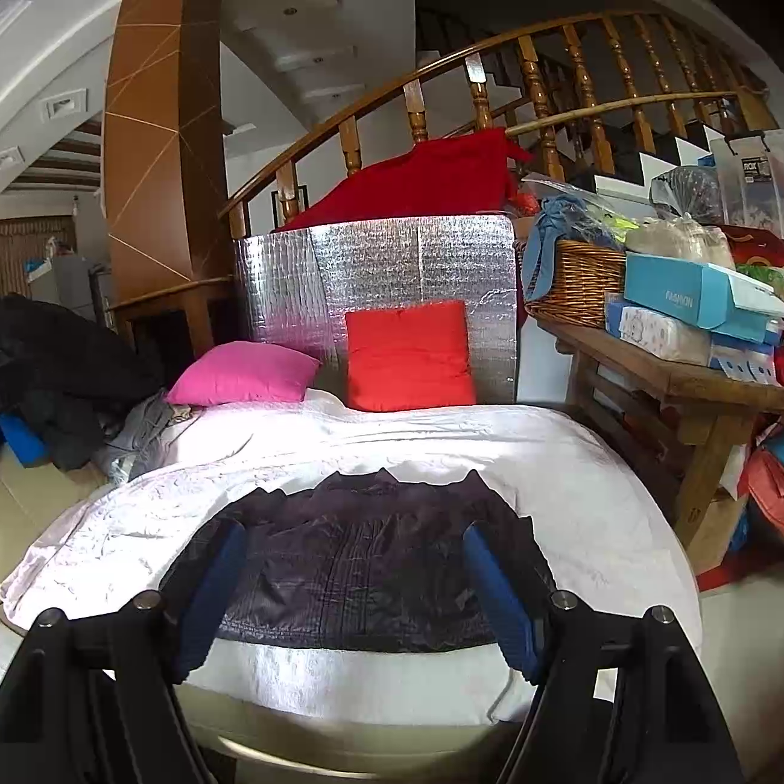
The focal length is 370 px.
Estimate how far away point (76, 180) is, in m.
2.835
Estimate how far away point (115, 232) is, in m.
1.034
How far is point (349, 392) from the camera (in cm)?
118.4
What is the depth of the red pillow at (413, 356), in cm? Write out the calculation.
True span ≈ 39.3 cm
Endpoints: (348, 362), (468, 352)
Span in pixels = √((468 - 348)² + (362 - 352)²) = 120 px
Distance = focal length × true span / span in pixels = 370 × 39.3 / 120 = 121.2 cm
